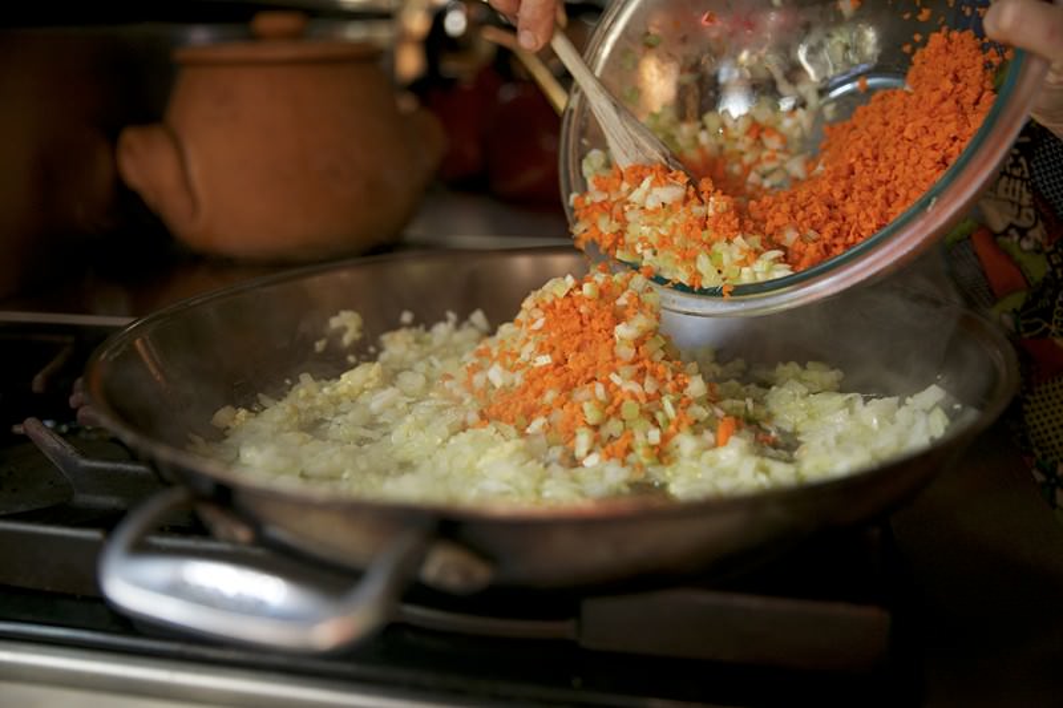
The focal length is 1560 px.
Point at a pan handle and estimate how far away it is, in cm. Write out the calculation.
Pixel: (250, 590)
Edge pixels: (98, 569), (393, 606)
Size in the image = √((393 - 98)² + (606 - 569)²) = 297 px
Actual size ≈ 10.0 cm
Distance from the camera = focal length · actual size / size in the image = 1560 · 10.0 / 297 = 52.5 cm
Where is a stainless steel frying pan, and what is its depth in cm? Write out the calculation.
Pixel: (477, 542)
Edge pixels: (118, 529), (1009, 396)
Size in the image = √((1009 - 118)² + (529 - 396)²) = 901 px
Actual size ≈ 32.5 cm
Distance from the camera = focal length · actual size / size in the image = 1560 · 32.5 / 901 = 56.3 cm
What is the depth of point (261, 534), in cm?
56.6
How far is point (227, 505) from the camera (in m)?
0.563
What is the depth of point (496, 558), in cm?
54.4
